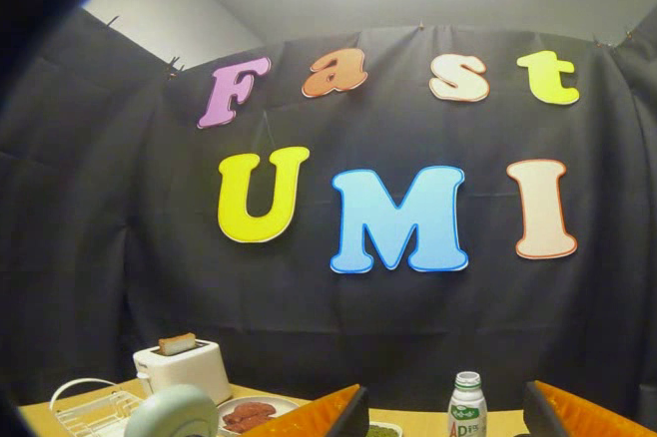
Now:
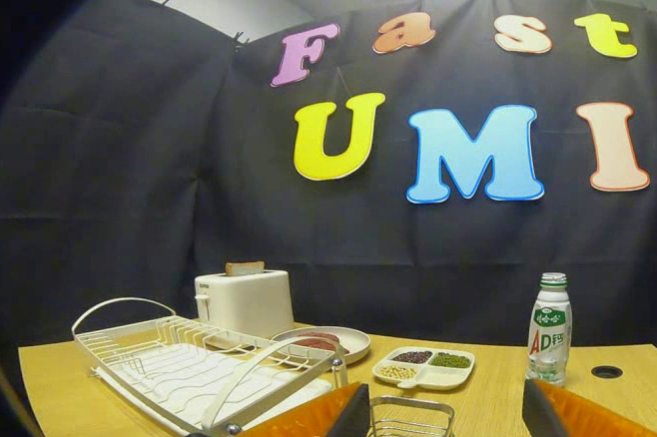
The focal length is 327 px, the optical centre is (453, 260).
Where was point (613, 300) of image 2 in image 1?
[534, 365]
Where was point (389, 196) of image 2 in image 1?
[313, 262]
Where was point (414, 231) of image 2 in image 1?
[339, 299]
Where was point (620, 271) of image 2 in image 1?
[543, 336]
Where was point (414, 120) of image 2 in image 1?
[338, 181]
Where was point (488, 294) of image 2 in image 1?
[413, 361]
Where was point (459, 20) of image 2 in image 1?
[395, 59]
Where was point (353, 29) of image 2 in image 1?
[285, 64]
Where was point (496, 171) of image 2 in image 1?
[420, 241]
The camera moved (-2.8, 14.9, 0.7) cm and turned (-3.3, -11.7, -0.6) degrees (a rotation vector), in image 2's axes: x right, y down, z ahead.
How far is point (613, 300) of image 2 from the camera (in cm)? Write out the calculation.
Same point in image 1: (534, 365)
Lens distortion: too large to triangulate
Depth by eye ≈ 74.1 cm
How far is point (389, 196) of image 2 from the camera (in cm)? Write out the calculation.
Same point in image 1: (313, 262)
Lens distortion: too large to triangulate
Depth by eye ≈ 83.2 cm
